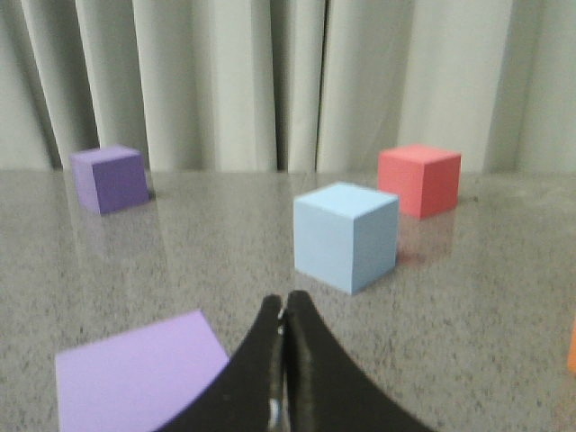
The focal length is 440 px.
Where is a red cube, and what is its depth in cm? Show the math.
Pixel: (418, 178)
Edge pixels: (377, 181), (458, 181)
Size in pixels = 458 - 377 = 81 px
Real size: about 8.5 cm
Distance from the camera = focal length * real size / size in pixels = 440 * 8.5 / 81 = 46.2 cm
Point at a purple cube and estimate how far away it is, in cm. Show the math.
Pixel: (111, 178)
Edge pixels: (75, 185), (145, 173)
Size in pixels = sqrt((145 - 75)^2 + (185 - 173)^2) = 71 px
Real size: about 8.2 cm
Distance from the camera = focal length * real size / size in pixels = 440 * 8.2 / 71 = 50.8 cm
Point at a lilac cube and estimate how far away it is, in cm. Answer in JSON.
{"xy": [136, 373], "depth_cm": 17.0}
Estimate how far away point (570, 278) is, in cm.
34.1
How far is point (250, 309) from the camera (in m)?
0.316
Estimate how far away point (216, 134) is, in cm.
66.3
